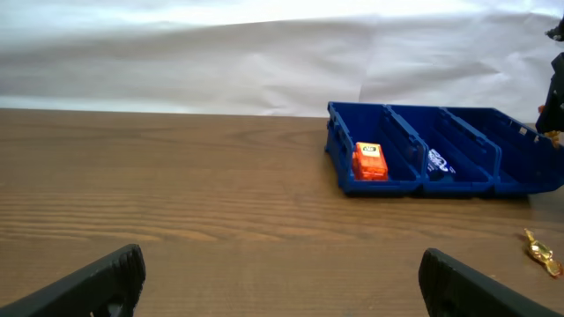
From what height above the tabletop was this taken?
It's 0.249 meters up.
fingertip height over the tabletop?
The tips are 0.168 meters up.
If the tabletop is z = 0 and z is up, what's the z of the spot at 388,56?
Its height is 0.138 meters.
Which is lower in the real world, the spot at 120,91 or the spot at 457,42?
It's the spot at 120,91.
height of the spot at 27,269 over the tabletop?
Its height is 0.000 meters.
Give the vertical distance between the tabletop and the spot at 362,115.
Its height is 0.062 meters.
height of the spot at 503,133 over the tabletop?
Its height is 0.059 meters.
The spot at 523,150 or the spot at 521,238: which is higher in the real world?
The spot at 523,150 is higher.
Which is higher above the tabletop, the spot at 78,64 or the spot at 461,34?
The spot at 461,34 is higher.
